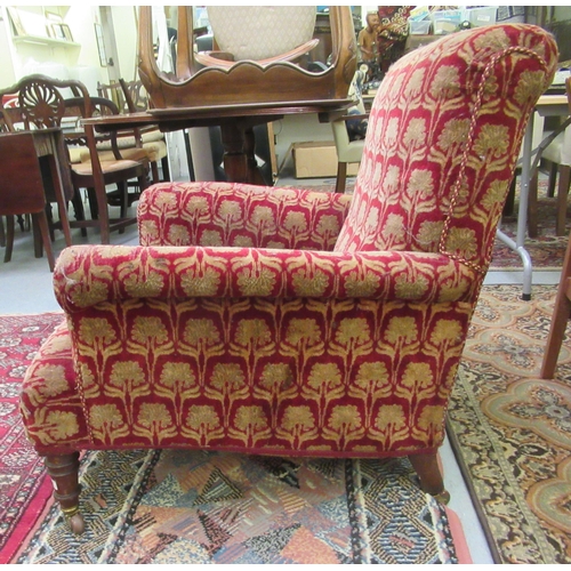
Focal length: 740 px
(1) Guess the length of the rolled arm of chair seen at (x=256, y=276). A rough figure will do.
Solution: Around 0.7 metres
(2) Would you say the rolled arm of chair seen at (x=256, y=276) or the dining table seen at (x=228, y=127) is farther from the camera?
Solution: The dining table
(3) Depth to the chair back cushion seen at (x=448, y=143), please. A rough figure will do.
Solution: Around 1.3 metres
